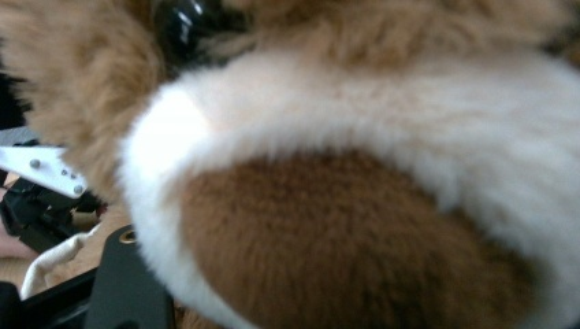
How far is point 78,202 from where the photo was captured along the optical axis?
0.280 m

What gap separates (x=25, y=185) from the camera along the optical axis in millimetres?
250

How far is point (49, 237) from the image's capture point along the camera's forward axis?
26.1 centimetres

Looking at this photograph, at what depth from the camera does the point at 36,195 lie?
255 millimetres

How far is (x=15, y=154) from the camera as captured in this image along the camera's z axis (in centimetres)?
22.5

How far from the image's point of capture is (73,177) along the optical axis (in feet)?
0.819

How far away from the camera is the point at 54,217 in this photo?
0.878 feet

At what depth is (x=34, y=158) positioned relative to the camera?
232mm

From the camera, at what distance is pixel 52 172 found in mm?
239
